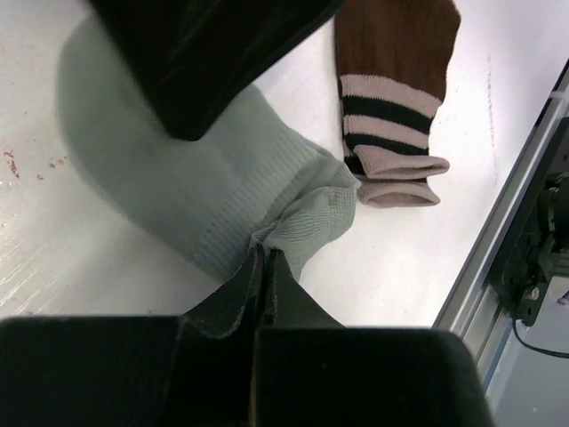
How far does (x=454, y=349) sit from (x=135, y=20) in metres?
0.097

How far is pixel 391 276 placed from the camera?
209 millimetres

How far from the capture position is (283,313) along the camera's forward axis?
0.265 feet

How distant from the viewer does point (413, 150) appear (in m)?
0.208

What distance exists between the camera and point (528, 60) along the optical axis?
30.1cm

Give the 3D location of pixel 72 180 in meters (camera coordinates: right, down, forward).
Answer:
(-0.074, -0.013, 0.122)

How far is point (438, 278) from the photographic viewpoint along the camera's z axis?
0.765 ft

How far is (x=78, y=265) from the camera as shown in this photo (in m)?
0.123

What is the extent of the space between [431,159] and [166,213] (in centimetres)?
14.6

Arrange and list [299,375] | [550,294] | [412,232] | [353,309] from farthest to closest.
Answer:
[550,294] → [412,232] → [353,309] → [299,375]

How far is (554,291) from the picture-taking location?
0.320 metres

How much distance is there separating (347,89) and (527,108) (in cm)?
21.8

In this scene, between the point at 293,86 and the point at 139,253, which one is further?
the point at 293,86

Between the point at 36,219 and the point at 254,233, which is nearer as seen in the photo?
the point at 36,219

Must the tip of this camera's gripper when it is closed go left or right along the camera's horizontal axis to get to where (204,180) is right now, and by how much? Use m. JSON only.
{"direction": "left", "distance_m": 0.027}

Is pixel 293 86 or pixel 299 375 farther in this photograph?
pixel 293 86

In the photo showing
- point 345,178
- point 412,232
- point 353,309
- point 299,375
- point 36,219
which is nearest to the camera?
point 299,375

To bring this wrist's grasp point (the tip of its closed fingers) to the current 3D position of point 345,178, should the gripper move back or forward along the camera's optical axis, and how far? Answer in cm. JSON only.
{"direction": "forward", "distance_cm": 2.1}

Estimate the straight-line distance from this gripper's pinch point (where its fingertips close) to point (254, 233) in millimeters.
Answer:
12

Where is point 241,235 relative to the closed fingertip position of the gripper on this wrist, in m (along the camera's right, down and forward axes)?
(-0.012, -0.009, 0.003)

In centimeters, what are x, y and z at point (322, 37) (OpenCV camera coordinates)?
(2.0, -9.3, 18.0)

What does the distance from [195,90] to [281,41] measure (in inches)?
1.21

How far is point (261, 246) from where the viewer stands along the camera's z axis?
14.5 centimetres

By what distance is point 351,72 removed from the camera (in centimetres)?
18.2

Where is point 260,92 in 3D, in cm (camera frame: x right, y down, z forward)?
(-1.1, -5.7, 15.9)

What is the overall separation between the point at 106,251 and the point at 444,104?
0.224 metres

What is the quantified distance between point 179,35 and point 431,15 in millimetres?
168
